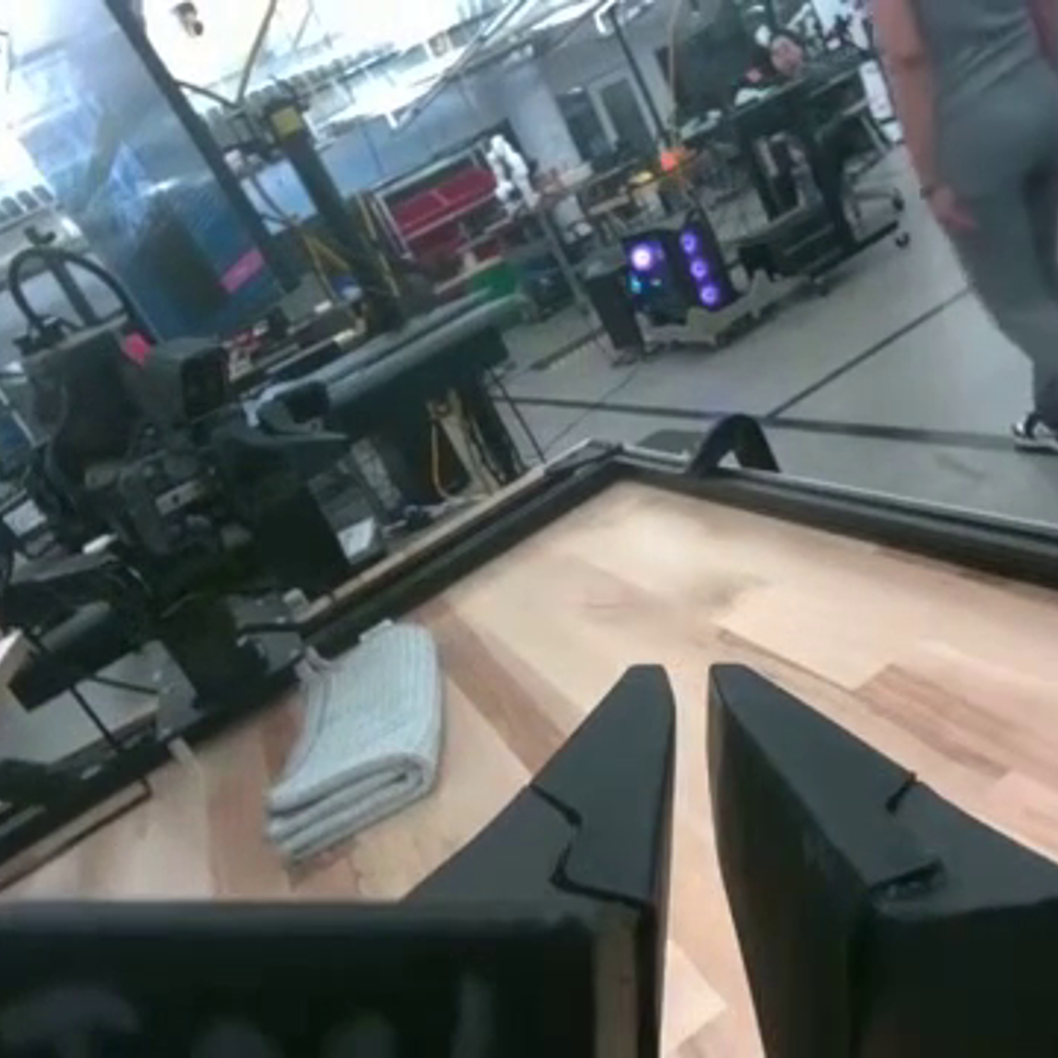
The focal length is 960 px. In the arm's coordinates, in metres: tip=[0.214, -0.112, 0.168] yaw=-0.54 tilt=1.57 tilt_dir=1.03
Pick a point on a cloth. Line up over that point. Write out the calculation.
Cloth: at (365, 759)
Spot straight below the gripper: below the image
Error right in the image ≈ -0.212 m
Error up in the image ≈ 0.340 m
Image right, in the arm's axes = (cos(yaw), sin(yaw)) = (cos(-0.54), sin(-0.54)) = (0.858, -0.514)
Image up, in the arm's axes = (-sin(yaw), cos(yaw)) = (0.514, 0.858)
Move = error right · image right + error up · image up = -0.212 · (0.858, -0.514) + 0.340 · (0.514, 0.858) = (-0.007, 0.401) m
Goal = tip + move = (0.214, -0.112) + (-0.007, 0.401) = (0.207, 0.289) m
Distance to move = √((-0.007)² + 0.401²) = 0.401 m
Lined up to begin with (within 0.02 m)? 0.401 ≥ 0.02, so no
